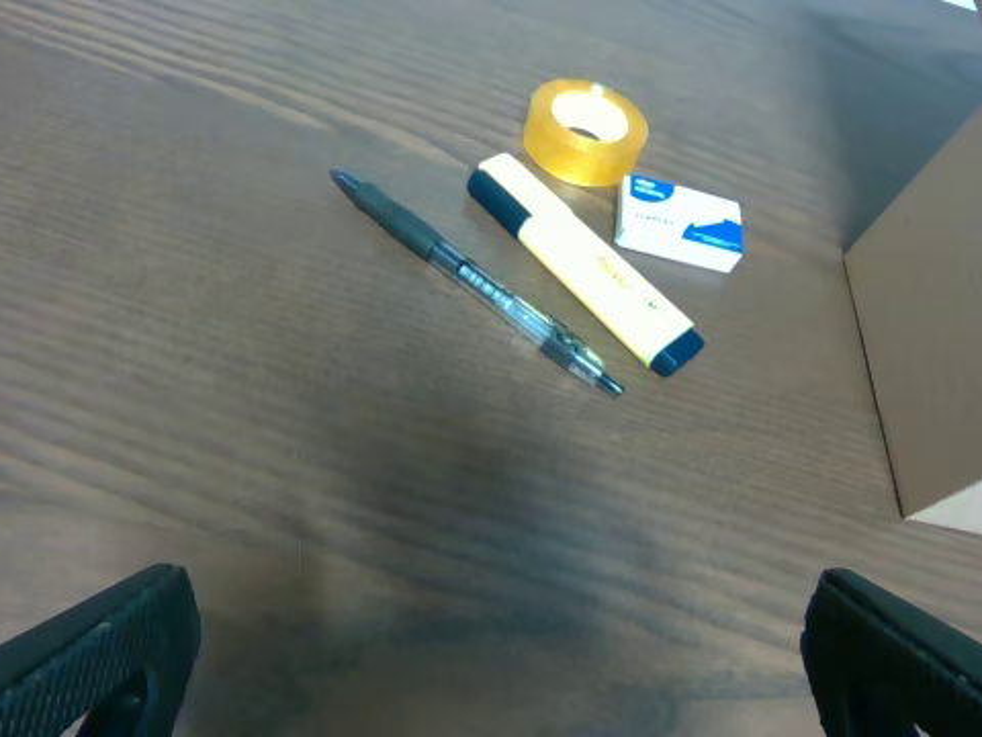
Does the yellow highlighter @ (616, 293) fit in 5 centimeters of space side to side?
yes
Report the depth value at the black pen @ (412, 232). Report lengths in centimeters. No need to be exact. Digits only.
25
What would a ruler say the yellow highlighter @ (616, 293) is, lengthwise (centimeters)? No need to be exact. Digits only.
11
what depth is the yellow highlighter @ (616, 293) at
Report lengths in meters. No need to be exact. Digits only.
0.25
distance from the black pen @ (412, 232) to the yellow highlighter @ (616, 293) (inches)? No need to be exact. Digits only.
3
